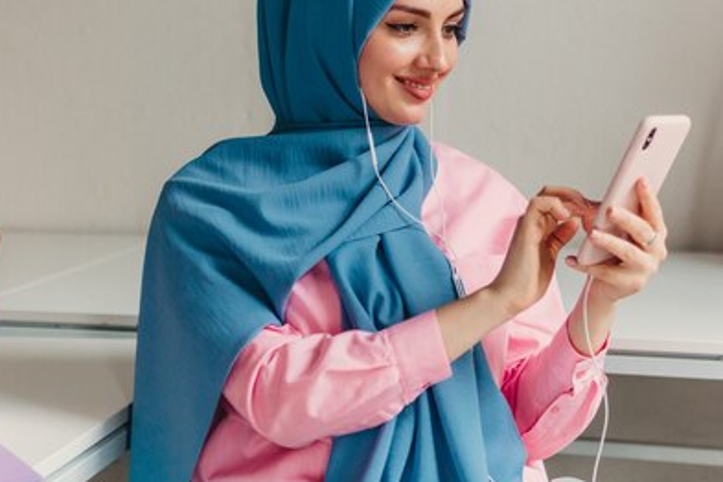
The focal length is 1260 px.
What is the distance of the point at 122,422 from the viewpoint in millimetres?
1594

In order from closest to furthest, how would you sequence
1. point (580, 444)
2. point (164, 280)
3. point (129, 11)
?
point (164, 280), point (580, 444), point (129, 11)

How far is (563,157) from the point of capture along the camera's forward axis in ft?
8.06

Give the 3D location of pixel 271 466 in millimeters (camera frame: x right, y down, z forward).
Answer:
(-106, 264, 1489)

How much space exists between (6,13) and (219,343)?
5.04 ft

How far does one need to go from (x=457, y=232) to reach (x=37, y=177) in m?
1.42

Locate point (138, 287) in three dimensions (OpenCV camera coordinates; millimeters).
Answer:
(-372, 78, 2120)

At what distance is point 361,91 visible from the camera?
4.98 ft

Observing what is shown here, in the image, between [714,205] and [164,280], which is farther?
[714,205]

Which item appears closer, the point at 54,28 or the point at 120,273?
the point at 120,273

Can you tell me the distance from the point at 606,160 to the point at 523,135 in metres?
0.17

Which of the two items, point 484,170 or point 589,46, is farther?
point 589,46

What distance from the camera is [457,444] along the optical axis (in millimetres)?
1451

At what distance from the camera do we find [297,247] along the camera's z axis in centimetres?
148

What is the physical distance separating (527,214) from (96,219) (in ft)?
5.04

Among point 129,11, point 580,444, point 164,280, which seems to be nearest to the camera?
point 164,280

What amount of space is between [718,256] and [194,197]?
4.06 feet

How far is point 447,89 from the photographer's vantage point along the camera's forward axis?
2490 millimetres

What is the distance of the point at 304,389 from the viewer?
1.37 metres

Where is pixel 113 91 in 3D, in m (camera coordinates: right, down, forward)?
(-0.52, -0.32, 2.66)

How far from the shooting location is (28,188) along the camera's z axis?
2751 millimetres

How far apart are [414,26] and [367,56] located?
7cm

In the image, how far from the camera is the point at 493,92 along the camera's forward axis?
2.47 meters
